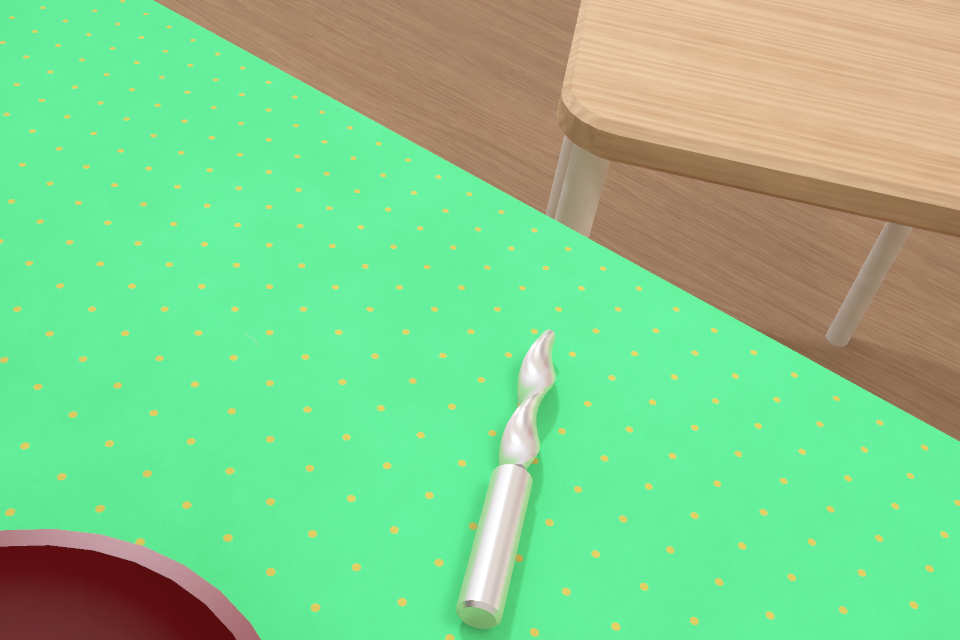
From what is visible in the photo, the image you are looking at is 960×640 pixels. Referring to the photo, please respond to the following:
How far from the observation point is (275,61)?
1.53m

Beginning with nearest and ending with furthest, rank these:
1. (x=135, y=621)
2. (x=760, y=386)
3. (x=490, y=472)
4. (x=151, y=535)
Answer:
1. (x=135, y=621)
2. (x=151, y=535)
3. (x=490, y=472)
4. (x=760, y=386)

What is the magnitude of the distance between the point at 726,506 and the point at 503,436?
0.05 metres

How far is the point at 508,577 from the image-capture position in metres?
0.18

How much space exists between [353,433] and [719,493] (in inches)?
3.09

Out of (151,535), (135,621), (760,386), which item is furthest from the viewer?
(760,386)

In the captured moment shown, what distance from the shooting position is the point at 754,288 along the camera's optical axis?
1291 millimetres

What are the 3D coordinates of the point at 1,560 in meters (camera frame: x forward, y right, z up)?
(0.152, -0.074, -0.037)

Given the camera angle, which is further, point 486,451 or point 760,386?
point 760,386

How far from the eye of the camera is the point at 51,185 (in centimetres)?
25.0

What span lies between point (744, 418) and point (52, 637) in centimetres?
14.9

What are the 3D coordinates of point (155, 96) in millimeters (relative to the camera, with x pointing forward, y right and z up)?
(286, -95, 65)

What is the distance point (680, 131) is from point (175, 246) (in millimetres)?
473

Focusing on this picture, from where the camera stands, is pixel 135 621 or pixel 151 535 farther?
pixel 151 535

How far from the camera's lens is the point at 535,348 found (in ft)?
0.73

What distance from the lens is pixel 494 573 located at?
0.18 m

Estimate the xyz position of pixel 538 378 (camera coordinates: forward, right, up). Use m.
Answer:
(0.217, 0.013, -0.013)

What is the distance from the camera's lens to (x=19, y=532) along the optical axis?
0.15m

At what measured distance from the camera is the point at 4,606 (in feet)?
0.51

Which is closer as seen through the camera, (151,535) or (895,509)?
(151,535)

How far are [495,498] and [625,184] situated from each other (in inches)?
50.11

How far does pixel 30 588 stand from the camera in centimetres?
15.4

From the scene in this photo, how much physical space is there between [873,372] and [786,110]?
2.012 feet
